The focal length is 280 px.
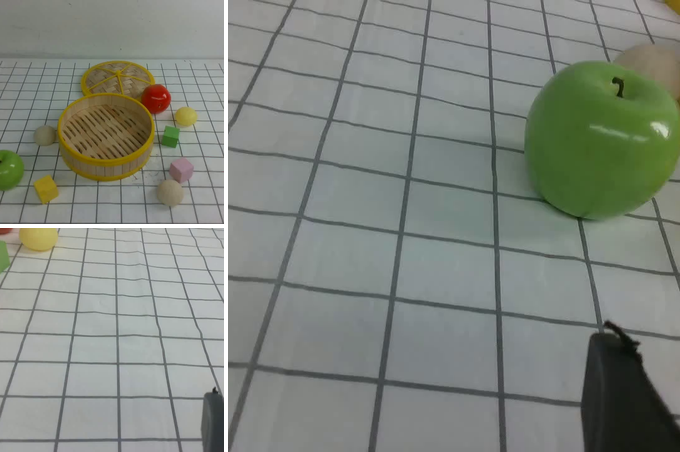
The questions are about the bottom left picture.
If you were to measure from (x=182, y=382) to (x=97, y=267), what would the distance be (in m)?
0.236

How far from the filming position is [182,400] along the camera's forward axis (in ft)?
0.862

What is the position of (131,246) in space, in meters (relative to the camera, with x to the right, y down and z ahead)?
(0.034, -0.162, 0.490)

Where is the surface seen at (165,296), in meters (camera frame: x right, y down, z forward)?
(0.073, -0.060, 0.385)

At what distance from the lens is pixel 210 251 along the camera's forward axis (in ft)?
1.620

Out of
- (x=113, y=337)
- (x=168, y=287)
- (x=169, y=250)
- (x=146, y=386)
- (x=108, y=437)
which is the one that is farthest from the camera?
(x=169, y=250)

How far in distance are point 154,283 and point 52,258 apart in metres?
0.163

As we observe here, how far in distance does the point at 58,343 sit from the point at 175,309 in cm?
15.7

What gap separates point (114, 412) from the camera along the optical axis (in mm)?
251

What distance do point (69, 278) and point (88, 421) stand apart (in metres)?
0.229

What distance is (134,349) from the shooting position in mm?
310

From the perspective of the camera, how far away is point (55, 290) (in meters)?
0.384

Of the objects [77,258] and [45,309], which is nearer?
[45,309]

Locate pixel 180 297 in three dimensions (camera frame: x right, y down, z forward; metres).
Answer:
(0.095, -0.059, 0.386)

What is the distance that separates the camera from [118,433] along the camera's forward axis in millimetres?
237

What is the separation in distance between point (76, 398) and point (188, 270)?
286 millimetres

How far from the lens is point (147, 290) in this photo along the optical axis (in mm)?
395

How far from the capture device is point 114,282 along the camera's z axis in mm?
406

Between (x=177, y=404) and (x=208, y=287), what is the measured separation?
8.53 inches

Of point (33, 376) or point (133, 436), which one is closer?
point (133, 436)

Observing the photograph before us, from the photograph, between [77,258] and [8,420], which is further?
[77,258]

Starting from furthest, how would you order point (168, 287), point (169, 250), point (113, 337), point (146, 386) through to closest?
point (169, 250) → point (168, 287) → point (113, 337) → point (146, 386)

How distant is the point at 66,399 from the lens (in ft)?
0.853
